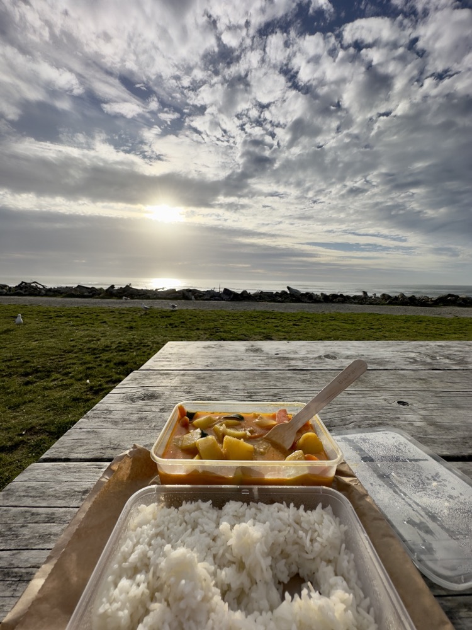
Measured end to end, the clear plastic container at column 240, row 466 is approximately sixteen centimetres.
In this image, the depth of the clear plastic container at column 240, row 466 is roughly thirty-two centimetres.
